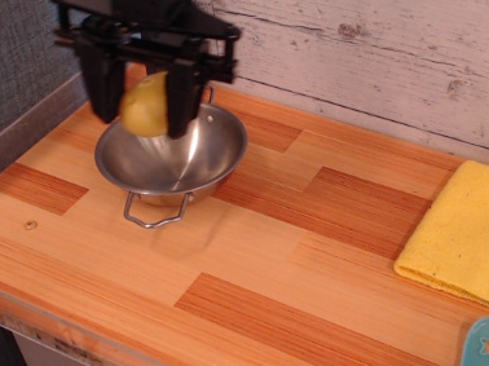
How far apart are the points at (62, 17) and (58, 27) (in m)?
0.008
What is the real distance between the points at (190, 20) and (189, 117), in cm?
5.2
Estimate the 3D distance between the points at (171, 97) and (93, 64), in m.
0.044
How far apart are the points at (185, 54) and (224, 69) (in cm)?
2.1
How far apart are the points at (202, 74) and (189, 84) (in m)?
0.011
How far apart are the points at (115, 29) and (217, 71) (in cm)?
6.5
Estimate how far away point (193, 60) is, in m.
0.409
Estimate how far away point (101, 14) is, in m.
0.405
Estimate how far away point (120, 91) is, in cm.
45.7
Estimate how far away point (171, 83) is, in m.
0.418
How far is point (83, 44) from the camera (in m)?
0.414
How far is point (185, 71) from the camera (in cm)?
41.2
